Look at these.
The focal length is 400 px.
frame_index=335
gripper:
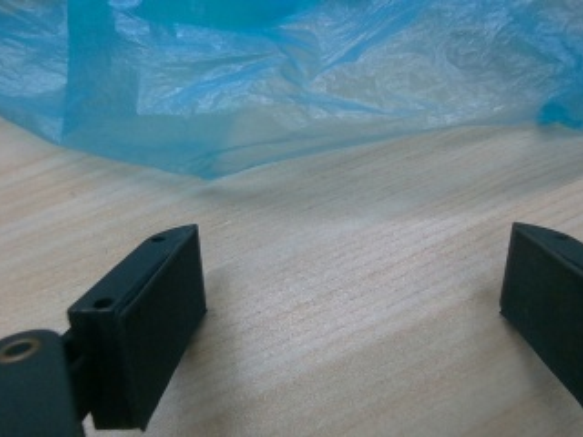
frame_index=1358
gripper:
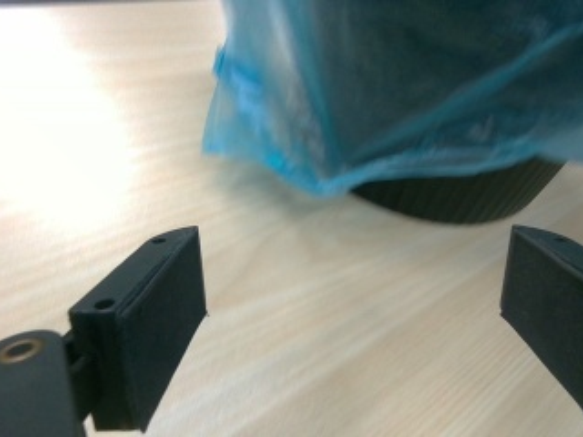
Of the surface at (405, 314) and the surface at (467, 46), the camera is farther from the surface at (405, 314).
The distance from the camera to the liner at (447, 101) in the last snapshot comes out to 169 millimetres.
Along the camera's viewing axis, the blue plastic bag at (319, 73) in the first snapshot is 142 millimetres out.
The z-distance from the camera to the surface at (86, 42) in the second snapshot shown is 335 millimetres.
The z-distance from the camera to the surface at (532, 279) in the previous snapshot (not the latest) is 78 millimetres.
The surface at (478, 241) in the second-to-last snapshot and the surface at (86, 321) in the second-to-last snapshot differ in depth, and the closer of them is the surface at (86, 321) in the second-to-last snapshot.
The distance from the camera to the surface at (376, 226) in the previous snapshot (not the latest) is 116 millimetres.
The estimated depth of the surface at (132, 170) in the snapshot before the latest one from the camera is 131 millimetres.
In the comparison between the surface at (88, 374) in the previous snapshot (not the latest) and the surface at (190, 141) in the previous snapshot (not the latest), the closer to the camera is the surface at (88, 374) in the previous snapshot (not the latest).
